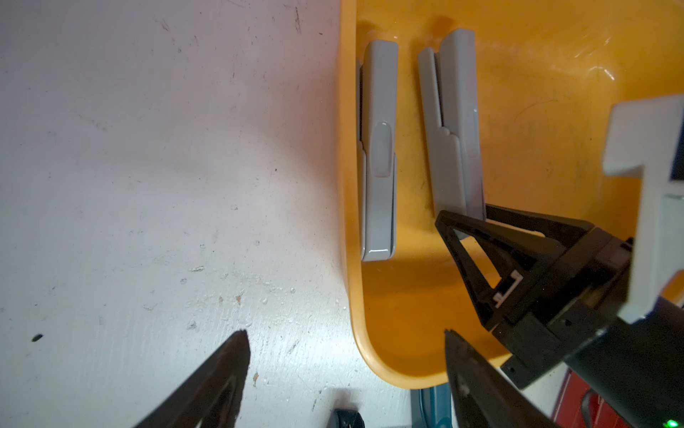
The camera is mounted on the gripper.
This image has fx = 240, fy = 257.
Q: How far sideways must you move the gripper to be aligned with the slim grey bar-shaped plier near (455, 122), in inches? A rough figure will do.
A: 3 in right to line up with the slim grey bar-shaped plier near (455, 122).
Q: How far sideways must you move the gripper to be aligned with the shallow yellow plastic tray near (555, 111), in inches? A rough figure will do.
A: 9 in right to line up with the shallow yellow plastic tray near (555, 111).
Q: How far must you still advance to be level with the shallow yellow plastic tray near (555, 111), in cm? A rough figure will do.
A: 20 cm from the fingertips.
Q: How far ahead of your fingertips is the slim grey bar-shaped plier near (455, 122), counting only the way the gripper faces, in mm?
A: About 123 mm along the axis.
